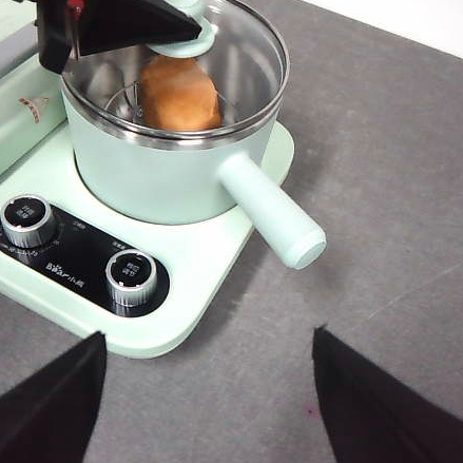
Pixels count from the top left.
**What move in the gripper's own frame would carry the fingertips to the orange-brown potato at 177,95 in cm? Answer in a sentence.**
2.2 centimetres left, 4.1 centimetres up and 23.1 centimetres forward to get there.

